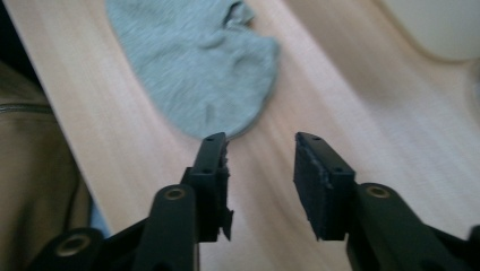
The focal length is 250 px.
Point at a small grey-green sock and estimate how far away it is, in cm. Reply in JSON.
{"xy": [202, 60], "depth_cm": 16.3}
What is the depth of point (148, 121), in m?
0.164
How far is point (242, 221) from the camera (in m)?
0.146
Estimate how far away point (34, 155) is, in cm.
19.4
